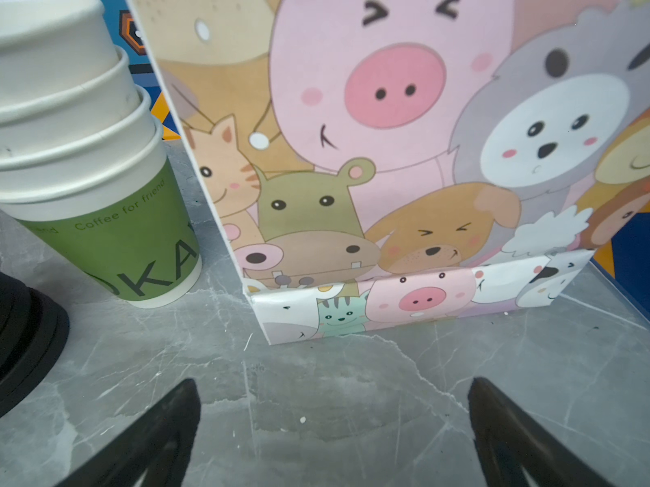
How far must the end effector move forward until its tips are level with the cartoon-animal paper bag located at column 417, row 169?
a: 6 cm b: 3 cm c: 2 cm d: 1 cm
b
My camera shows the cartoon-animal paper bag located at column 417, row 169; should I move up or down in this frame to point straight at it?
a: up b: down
a
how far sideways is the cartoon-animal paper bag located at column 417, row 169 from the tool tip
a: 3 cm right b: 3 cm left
a
